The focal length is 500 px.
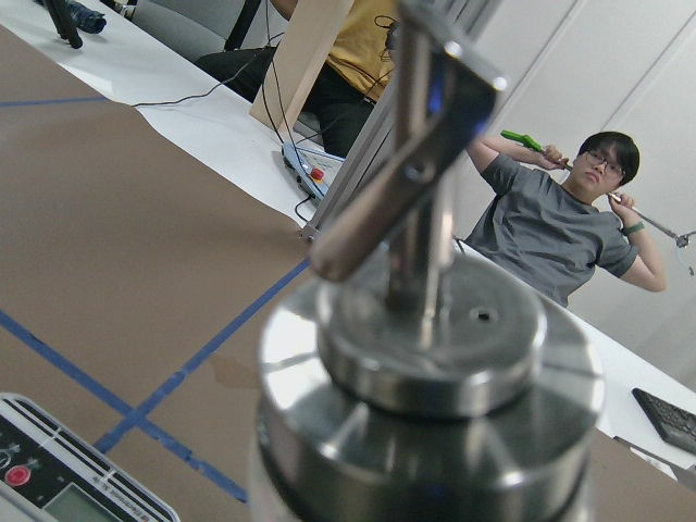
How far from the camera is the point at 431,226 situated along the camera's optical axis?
0.116 metres

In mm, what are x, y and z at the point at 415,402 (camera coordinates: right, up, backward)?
(14, -31, -108)

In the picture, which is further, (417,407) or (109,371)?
(109,371)

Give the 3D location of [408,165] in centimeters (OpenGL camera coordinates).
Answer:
(1.3, 2.0, -10.8)

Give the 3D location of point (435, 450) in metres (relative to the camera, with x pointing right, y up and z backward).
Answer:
(0.018, -0.040, -0.105)

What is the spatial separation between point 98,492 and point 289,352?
237 millimetres

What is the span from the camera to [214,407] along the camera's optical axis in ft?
1.323

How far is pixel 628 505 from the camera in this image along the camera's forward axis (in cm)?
57.9

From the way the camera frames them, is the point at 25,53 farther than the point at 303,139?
No

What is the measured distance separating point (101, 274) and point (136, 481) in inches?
8.59

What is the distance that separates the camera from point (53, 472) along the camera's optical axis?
28.4 cm

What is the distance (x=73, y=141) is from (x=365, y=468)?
64.4 cm

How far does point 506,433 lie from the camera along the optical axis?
10.7cm

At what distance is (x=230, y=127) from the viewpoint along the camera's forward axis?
47.13 inches

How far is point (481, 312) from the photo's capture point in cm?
12.6

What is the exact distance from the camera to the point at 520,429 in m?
0.108

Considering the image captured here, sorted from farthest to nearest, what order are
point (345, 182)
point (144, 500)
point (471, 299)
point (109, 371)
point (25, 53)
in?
point (25, 53), point (345, 182), point (109, 371), point (144, 500), point (471, 299)

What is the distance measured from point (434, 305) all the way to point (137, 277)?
0.418m

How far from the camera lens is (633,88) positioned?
2280 mm

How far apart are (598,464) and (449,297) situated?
2.011ft

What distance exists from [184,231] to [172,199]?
0.213 ft

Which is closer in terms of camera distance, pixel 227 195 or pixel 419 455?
pixel 419 455

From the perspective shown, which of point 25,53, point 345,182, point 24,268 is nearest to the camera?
point 24,268
